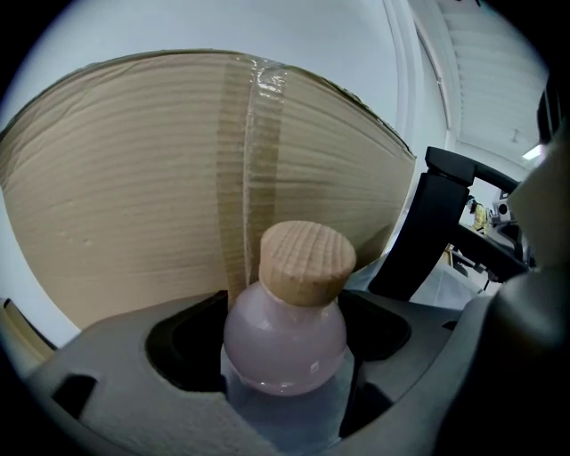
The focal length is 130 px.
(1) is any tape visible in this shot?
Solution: Yes, a shiny strip of tape runs vertically in the background.
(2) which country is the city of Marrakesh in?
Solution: Marrakesh is in Morocco.
(3) What distance is the point at (x=209, y=302) from the camera at (cm)? Answer in a sentence.
Solution: I'd say 8 cm.
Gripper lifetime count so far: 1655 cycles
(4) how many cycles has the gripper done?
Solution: The gripper has done 1655 cycles.
(5) Less than 10 cm between the lens and the bottle at (x=283, y=346)? Yes or no?
Solution: yes
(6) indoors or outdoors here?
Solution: It's indoors, in a bright room with white walls.
(7) Distance, the point at (x=209, y=302) to the bottle at (x=283, y=346) (cm)? Answer in a sentence.
Solution: That's roughly 6 cm.
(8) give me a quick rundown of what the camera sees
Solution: A gripper has a rounded, pale pinkish bottle with a wooden-looking top between its fingers. Behind it is a large brown cardboard panel with shiny tape down it. A black angular structure stands on the right, with a bright, cluttered area farther back.
(9) Farther one, the point at (x=269, y=316) or the point at (x=303, y=148)? Tell me briefly.
Solution: The point at (x=303, y=148).
